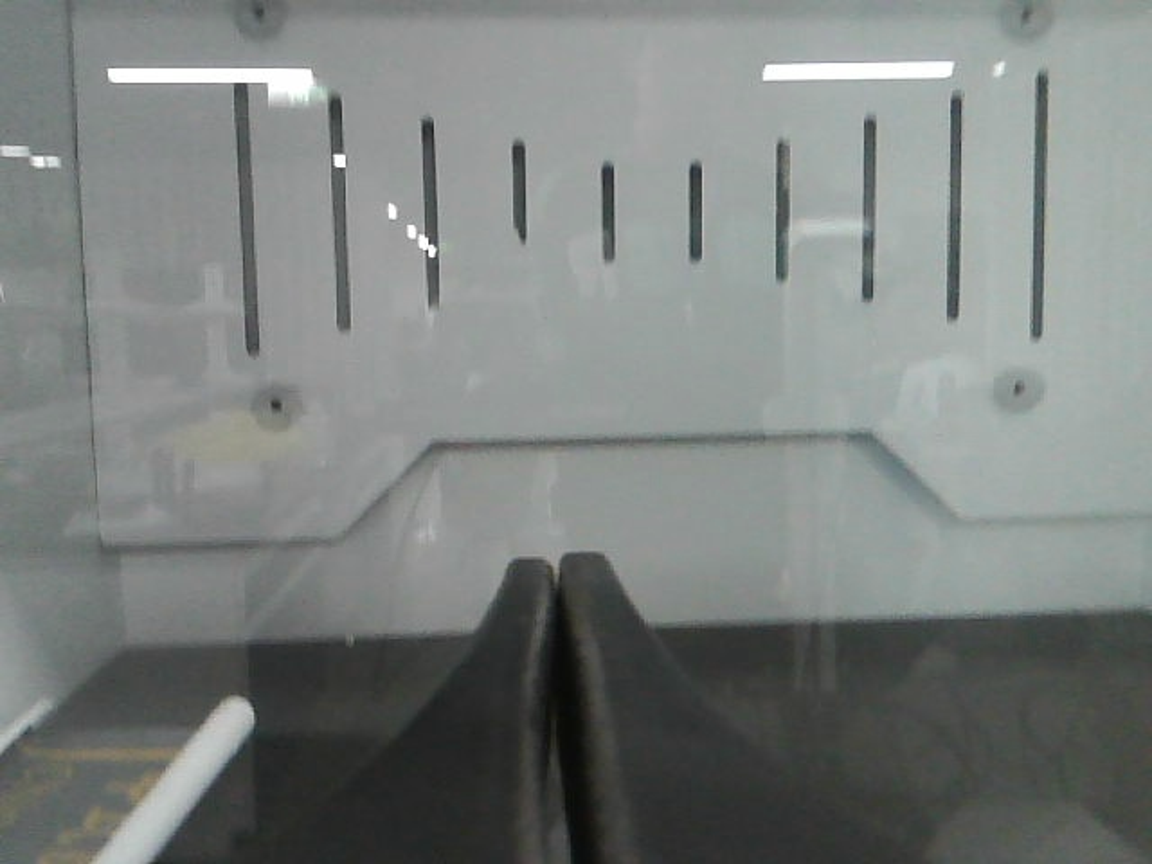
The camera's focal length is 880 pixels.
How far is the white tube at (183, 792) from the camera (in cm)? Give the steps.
Real span ~ 3.2 cm
Endpoints: (162, 775), (196, 803)
Apparent span = sqrt((196 - 162)**2 + (803 - 775)**2) = 44 px
Distance = focal length * real span / apparent span = 880 * 3.2 / 44 = 64.0 cm
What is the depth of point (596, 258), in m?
0.99
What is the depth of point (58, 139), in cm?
93.8
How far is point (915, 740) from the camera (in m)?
0.78
